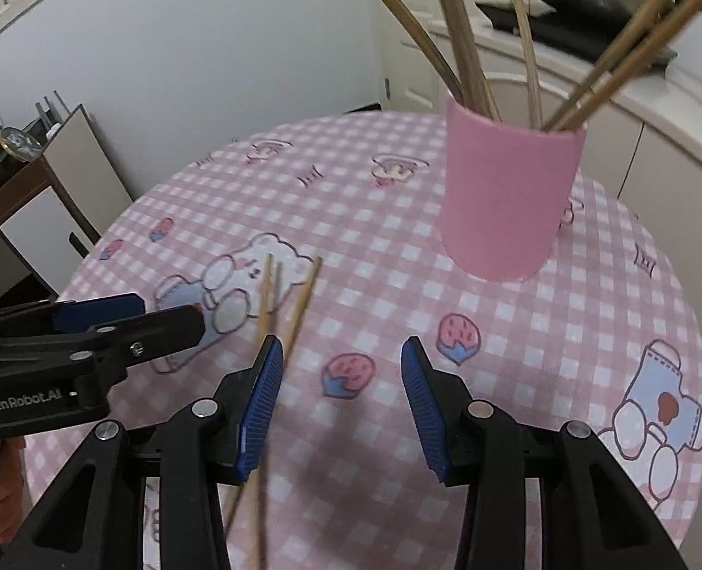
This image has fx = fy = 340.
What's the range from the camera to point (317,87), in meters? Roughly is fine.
I'd estimate 1.44m.
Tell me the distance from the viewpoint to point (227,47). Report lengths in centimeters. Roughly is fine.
Somewhere near 111cm.
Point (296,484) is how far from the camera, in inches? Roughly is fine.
Around 6in.
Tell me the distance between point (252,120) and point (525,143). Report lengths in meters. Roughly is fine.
Just about 1.56m.
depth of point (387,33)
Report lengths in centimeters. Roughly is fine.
123cm.
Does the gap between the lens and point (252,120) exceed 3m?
No
